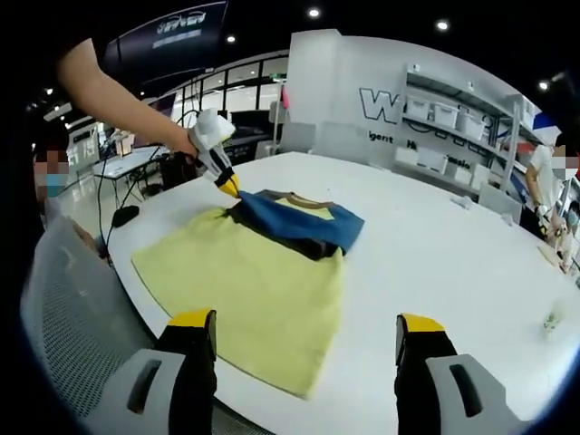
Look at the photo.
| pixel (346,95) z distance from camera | 224 cm. |
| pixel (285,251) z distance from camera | 33 cm. |
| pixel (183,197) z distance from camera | 51 cm. |
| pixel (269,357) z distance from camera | 17 cm. |
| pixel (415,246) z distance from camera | 37 cm. |
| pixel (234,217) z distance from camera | 40 cm. |
